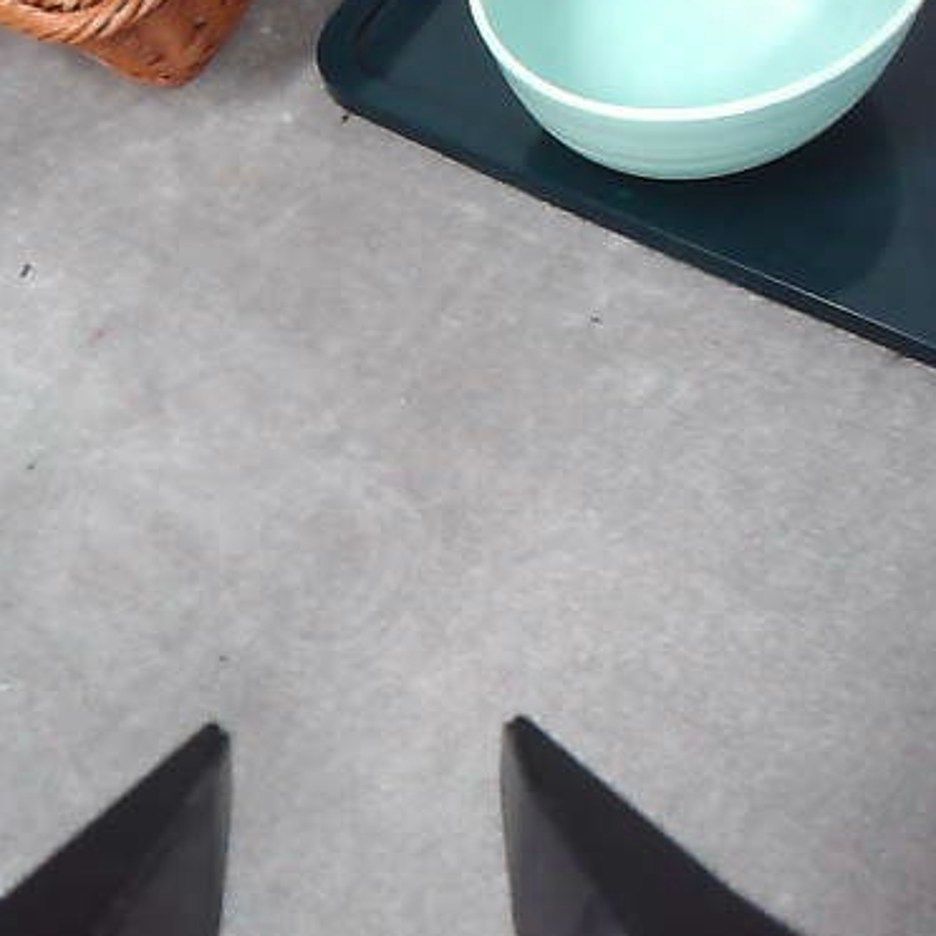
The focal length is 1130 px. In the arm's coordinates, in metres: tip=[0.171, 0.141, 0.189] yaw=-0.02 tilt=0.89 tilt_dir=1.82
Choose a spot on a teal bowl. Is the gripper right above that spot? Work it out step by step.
Teal bowl: pixel (684, 29)
Going straight down, the gripper lands at: (584, 930)
Gap right in the picture ≈ 0.055 m
Gap up in the picture ≈ 0.254 m
Picture right, in the arm's axes = (cos(yaw), sin(yaw)) = (cos(-0.02), sin(-0.02)) = (1.000, -0.020)
Picture up, in the arm's axes = (-sin(yaw), cos(yaw)) = (0.020, 1.000)
Move = gap right × picture right + gap up × picture up = 0.055 × (1.000, -0.020) + 0.254 × (0.020, 1.000) = (0.060, 0.253) m
Goal = tip + move = (0.171, 0.141) + (0.060, 0.253) = (0.231, 0.394) m
Length of the move = √(0.060² + 0.253²) = 0.260 m
Lined up (within 0.02 m)? 0.260 ≥ 0.02, so no
